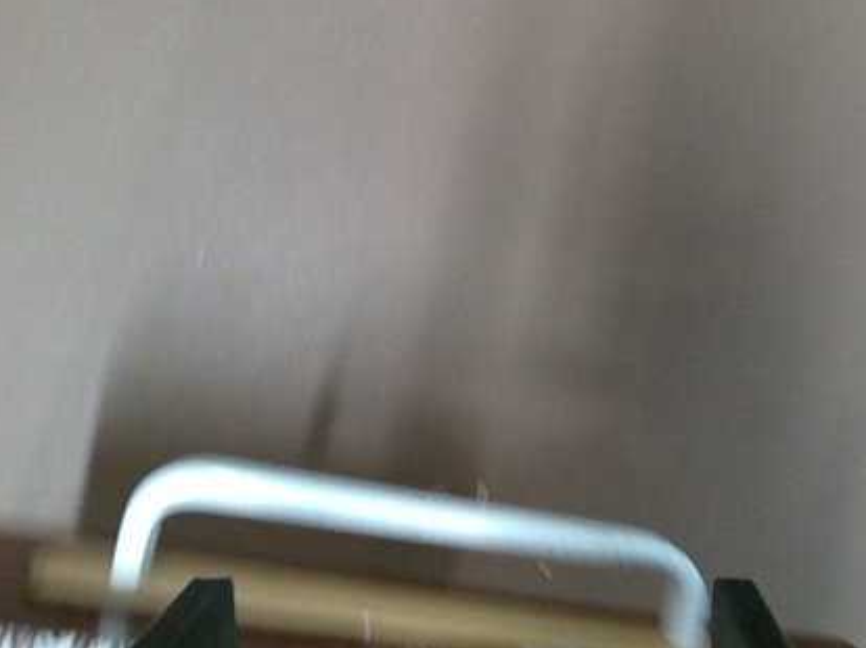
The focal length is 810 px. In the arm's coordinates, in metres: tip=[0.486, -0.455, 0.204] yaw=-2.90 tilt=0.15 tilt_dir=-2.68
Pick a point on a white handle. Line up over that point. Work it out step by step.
White handle: at (233, 488)
Going straight down, the gripper lands at: (436, 403)
Offset right in the picture ≈ -0.063 m
Offset up in the picture ≈ 0.005 m (measured in the arm's xy plane; from this camera angle, the point appears below the landing spot)
Picture right, in the arm's axes = (cos(yaw), sin(yaw)) = (cos(-2.90), sin(-2.90)) = (-0.971, -0.239)
Picture up, in the arm's axes = (-sin(yaw), cos(yaw)) = (0.239, -0.971)
Move = offset right * picture right + offset up * picture up = -0.063 * (-0.971, -0.239) + 0.005 * (0.239, -0.971) = (0.062, 0.010) m
Goal = tip + move = (0.486, -0.455) + (0.062, 0.010) = (0.548, -0.445) m
Length of the move = sqrt(0.062^2 + 0.010^2) = 0.063 m
Already lined up (within 0.02 m)? 0.063 >= 0.02, so no
